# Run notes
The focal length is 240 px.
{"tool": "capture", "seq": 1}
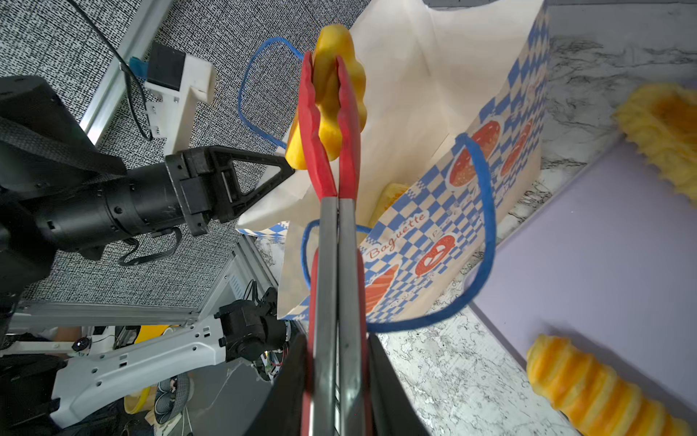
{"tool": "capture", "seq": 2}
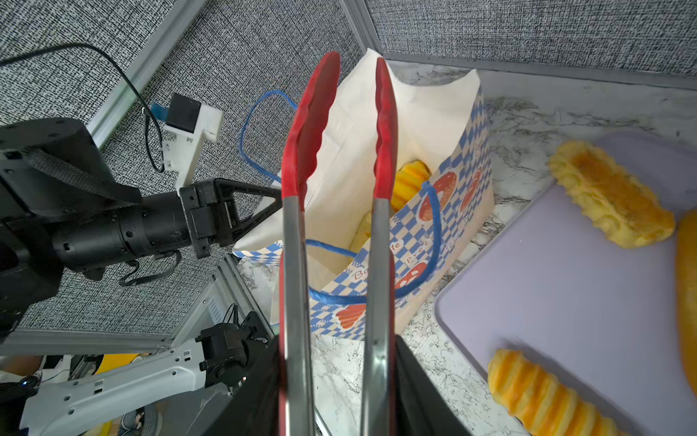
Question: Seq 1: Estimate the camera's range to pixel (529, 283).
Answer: The camera sees pixel (529, 283) at a depth of 31.6 centimeters.

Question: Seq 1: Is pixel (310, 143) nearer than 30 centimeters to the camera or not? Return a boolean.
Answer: true

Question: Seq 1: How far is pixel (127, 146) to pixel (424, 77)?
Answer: A straight line from pixel (127, 146) to pixel (424, 77) would be 56.4 centimeters long.

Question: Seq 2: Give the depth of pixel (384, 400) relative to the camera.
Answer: The range from the camera to pixel (384, 400) is 6.8 centimeters.

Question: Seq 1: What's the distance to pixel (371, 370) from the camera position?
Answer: From where the picture was taken, pixel (371, 370) is about 7.6 centimeters away.

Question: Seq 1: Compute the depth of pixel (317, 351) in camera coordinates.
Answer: The camera is separated from pixel (317, 351) by 7.6 centimeters.

